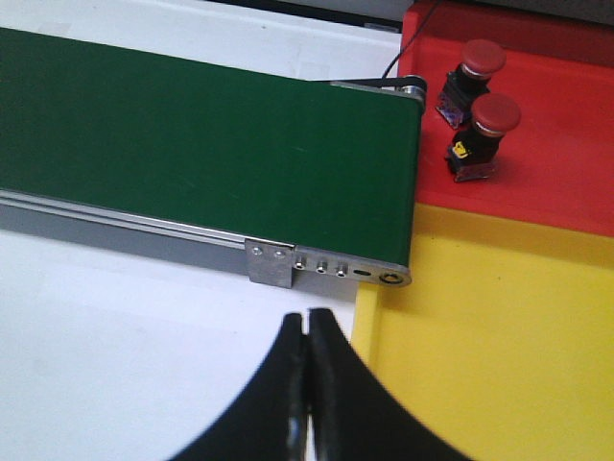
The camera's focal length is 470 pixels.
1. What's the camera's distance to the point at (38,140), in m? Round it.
0.35m
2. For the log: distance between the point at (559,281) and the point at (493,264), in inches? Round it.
2in
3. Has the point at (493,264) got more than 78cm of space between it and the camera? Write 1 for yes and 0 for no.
0
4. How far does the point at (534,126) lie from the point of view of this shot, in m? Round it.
0.47m
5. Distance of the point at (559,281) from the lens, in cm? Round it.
38cm
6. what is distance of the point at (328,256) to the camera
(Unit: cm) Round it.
31cm
